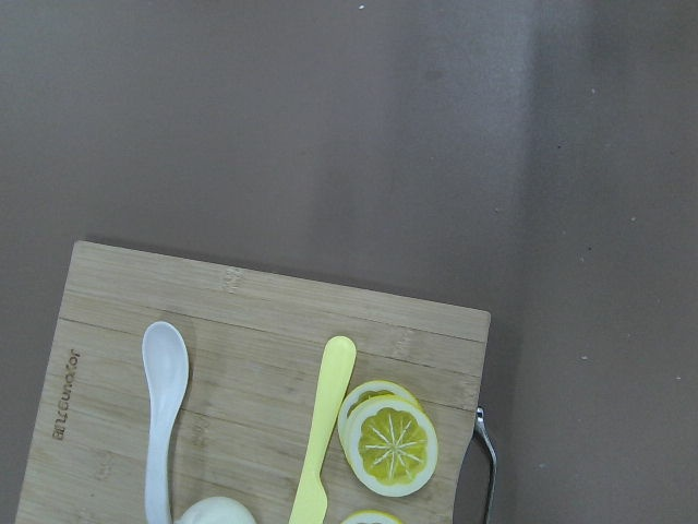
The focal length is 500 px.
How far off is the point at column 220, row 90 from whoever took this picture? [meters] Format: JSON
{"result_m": 0.412}
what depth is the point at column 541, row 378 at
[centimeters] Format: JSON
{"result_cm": 33.2}
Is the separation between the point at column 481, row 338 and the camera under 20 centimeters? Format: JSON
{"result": false}
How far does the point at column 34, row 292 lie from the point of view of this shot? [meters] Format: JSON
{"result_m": 0.429}
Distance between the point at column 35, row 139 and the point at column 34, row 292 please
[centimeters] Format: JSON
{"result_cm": 13.7}
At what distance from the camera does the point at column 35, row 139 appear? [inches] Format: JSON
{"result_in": 17.6}
